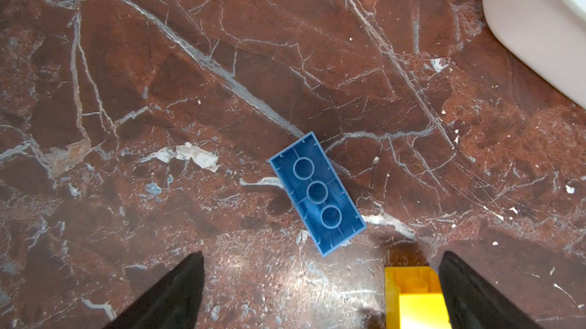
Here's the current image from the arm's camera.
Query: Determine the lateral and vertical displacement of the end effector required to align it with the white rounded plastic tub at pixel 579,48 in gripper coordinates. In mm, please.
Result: It's 138 millimeters right and 68 millimeters up.
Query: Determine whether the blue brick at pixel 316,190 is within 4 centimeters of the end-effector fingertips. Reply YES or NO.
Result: NO
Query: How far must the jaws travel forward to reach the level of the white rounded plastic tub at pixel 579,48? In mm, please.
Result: Approximately 68 millimeters.
